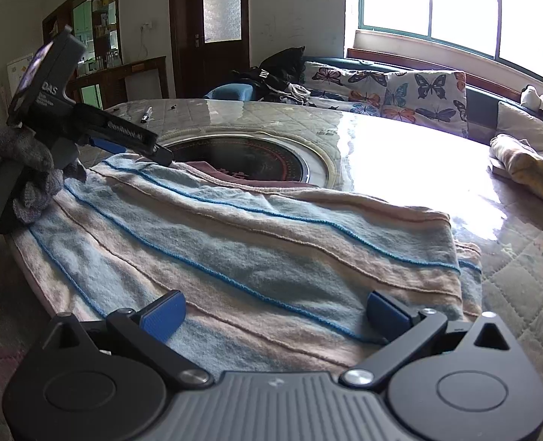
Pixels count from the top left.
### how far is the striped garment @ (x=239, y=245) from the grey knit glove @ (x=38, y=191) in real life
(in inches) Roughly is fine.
8 in

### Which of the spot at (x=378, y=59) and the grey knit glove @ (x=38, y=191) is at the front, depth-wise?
the grey knit glove @ (x=38, y=191)

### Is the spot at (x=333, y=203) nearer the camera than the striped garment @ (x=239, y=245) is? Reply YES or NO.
NO

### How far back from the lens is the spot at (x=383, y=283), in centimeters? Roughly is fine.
15 cm

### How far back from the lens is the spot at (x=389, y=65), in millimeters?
1728 mm

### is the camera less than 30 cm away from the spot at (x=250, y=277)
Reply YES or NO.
YES

